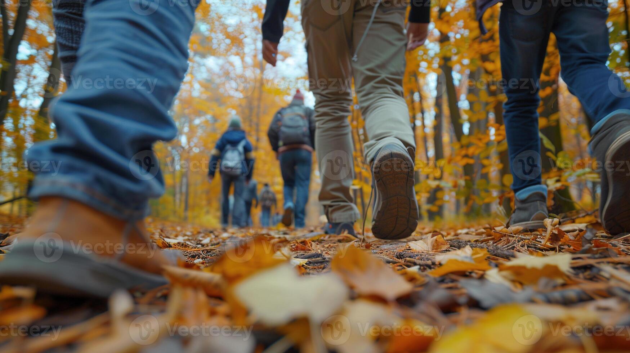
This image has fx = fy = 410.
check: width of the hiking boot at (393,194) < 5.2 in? yes
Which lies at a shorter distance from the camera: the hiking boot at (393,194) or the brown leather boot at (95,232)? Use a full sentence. Of the hiking boot at (393,194) and the brown leather boot at (95,232), nearest the camera position is the brown leather boot.
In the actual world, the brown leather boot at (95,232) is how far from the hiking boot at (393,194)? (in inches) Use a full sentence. Between the brown leather boot at (95,232) and the hiking boot at (393,194), the distance is 26.4 in.
